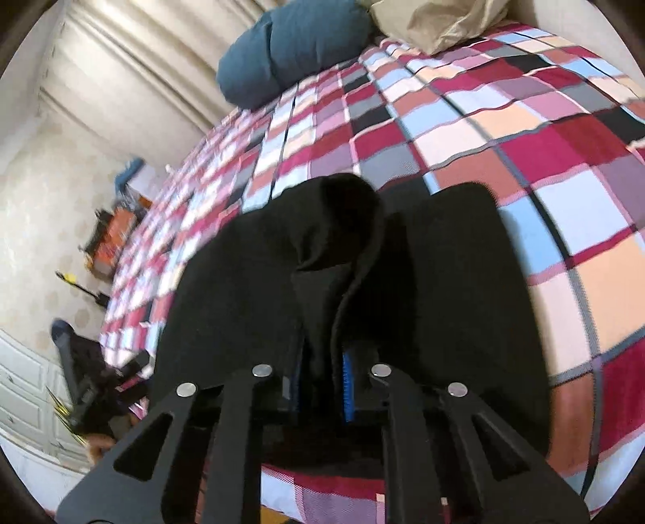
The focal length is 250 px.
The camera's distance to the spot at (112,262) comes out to 1393 mm.
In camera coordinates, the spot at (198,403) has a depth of 60 mm.
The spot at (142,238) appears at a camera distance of 918 mm.
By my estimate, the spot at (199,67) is 1020 mm from the camera.
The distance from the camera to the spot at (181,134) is 1376 mm.
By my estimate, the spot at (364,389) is 71 mm from the camera.
